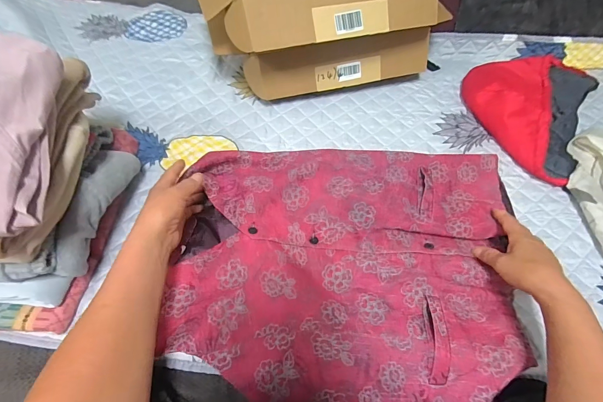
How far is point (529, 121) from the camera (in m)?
0.636
